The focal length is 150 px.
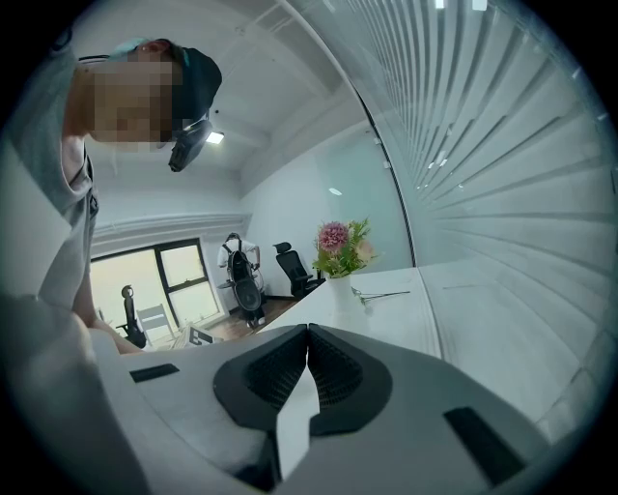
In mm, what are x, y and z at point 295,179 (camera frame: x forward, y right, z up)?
(2260, -210, 1160)

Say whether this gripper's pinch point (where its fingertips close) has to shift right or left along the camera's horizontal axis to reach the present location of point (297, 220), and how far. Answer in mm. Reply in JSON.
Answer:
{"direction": "left", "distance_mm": 172}

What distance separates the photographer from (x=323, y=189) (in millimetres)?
2015

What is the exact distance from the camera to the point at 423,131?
195mm

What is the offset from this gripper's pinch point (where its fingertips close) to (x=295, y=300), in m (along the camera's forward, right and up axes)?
(2.671, -0.244, -0.938)

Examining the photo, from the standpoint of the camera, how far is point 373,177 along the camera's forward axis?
5.263ft

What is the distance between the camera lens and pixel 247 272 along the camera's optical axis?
212.5 centimetres

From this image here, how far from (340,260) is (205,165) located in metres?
3.72

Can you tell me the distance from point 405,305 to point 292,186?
7.708 feet

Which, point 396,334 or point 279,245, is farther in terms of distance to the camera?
point 279,245

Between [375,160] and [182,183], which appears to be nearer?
[375,160]

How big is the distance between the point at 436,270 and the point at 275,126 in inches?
130.23

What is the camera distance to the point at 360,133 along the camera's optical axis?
155.8 centimetres

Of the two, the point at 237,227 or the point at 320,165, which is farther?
the point at 237,227

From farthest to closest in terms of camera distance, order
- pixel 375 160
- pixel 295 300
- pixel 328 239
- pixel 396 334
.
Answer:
pixel 295 300
pixel 375 160
pixel 396 334
pixel 328 239

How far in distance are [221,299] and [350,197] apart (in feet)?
10.18

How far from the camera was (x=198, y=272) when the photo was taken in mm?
2576

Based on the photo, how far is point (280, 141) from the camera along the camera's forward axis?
2.35 metres

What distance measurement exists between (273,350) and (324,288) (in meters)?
0.86

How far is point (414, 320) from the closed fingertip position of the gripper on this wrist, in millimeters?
451

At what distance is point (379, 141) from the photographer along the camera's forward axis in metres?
1.45

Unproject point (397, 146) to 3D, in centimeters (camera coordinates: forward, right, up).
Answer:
(48.5, 37.4, 43.7)

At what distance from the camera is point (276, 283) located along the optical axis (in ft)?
9.79

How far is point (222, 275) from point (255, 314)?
4.090ft

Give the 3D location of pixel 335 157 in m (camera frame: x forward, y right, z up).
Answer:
(1.818, 0.374, 1.292)

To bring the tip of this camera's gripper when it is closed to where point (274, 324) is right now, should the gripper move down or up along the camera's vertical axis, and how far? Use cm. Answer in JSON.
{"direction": "down", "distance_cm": 27.3}

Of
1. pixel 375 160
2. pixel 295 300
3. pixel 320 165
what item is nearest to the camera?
pixel 375 160
